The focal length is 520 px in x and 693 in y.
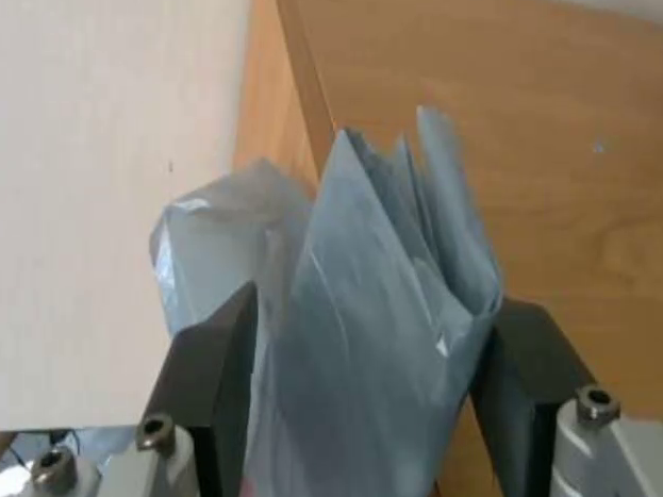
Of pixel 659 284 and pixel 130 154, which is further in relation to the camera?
pixel 130 154

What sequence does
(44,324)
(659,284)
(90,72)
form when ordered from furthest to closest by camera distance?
(44,324)
(90,72)
(659,284)

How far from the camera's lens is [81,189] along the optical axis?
39.8 centimetres

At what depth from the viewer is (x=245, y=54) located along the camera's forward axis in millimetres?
370

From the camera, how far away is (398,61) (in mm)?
281

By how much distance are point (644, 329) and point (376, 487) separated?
13.8 centimetres

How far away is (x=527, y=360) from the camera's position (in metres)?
0.103

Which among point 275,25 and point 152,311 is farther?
point 152,311

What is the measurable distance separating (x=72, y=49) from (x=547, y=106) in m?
0.303

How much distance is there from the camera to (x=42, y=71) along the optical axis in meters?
0.345

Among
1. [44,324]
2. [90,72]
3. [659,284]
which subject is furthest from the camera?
[44,324]

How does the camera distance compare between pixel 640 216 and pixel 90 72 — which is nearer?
pixel 640 216

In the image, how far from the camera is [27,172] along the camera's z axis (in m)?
0.380

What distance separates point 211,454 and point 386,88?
0.646 ft

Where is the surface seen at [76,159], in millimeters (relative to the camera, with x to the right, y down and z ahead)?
(-194, -51, 384)

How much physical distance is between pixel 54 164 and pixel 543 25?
1.197 ft

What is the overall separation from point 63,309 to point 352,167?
0.414 m

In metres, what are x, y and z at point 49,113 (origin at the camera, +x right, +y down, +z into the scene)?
(-0.201, -0.073, 0.361)

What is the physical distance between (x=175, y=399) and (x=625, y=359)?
0.170 metres

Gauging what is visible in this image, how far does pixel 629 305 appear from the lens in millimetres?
213

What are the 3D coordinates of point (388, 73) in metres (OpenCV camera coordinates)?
(0.030, -0.068, 0.271)

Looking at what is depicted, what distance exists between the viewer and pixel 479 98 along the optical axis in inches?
11.07

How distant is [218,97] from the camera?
0.386m
